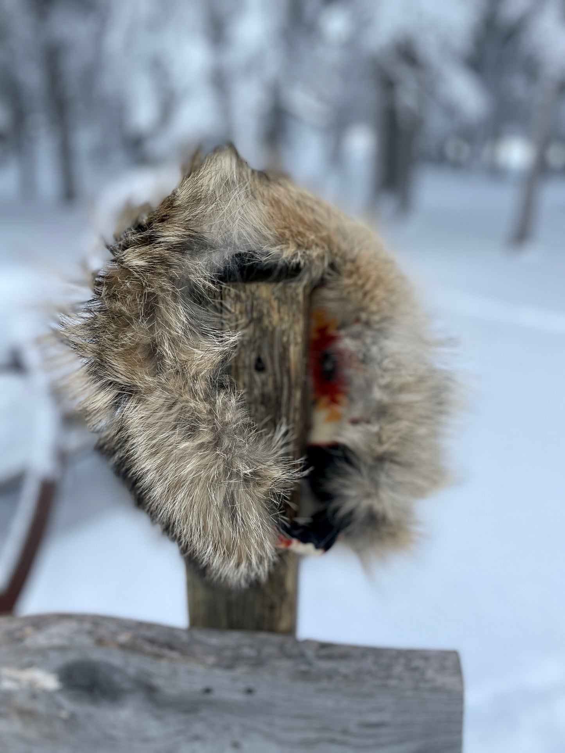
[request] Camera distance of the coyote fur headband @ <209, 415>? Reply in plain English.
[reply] Roughly 51.1 cm from the viewpoint.
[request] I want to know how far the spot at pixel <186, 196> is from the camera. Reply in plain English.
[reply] The depth is 49.8 cm.
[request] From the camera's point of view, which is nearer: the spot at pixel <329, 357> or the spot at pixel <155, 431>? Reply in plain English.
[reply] The spot at pixel <155, 431>.
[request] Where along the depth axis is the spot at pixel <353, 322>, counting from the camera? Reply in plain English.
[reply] 59.9 cm or so.
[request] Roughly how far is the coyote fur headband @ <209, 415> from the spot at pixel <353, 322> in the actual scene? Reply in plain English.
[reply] Around 14.4 cm.
